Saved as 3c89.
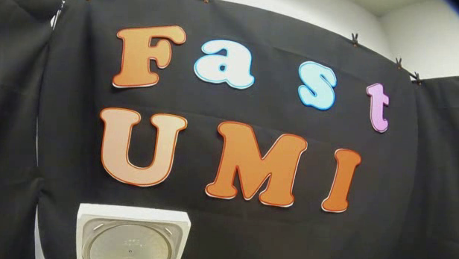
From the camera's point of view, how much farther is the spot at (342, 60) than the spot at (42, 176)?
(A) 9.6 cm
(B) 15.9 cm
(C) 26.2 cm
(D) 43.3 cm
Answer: C
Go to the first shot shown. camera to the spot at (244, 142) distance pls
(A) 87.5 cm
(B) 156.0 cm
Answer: A
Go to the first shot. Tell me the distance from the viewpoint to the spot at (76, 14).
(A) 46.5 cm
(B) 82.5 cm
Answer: B
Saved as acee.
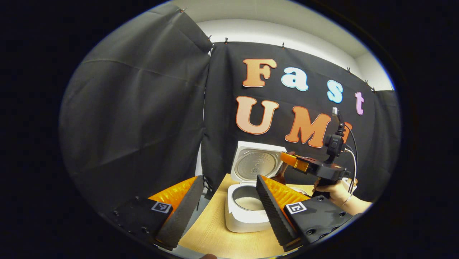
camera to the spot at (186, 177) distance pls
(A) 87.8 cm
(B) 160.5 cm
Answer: A
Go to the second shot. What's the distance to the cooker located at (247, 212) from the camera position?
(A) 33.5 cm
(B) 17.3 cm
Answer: A
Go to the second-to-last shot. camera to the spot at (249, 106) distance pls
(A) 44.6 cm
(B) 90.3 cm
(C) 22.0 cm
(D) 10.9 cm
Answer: B
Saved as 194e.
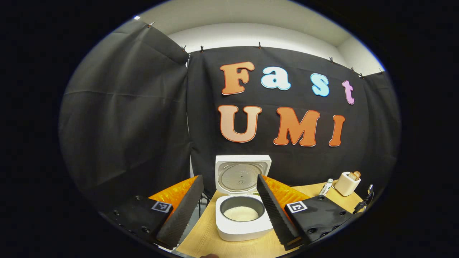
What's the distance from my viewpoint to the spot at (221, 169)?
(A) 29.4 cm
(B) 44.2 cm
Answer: B
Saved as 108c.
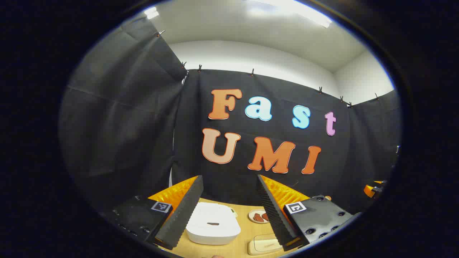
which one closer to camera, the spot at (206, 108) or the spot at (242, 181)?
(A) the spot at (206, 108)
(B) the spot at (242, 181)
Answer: B
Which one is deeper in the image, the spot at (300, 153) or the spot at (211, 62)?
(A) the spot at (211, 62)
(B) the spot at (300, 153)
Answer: A
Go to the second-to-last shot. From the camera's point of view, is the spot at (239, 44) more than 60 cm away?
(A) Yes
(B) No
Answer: A
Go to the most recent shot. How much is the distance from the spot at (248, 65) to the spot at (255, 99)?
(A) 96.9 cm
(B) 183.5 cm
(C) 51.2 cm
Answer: C
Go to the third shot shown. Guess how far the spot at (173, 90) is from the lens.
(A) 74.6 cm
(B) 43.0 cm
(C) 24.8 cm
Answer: A
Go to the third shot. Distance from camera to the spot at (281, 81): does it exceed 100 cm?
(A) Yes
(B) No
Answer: B
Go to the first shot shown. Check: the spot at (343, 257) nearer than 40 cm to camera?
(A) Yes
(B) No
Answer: B
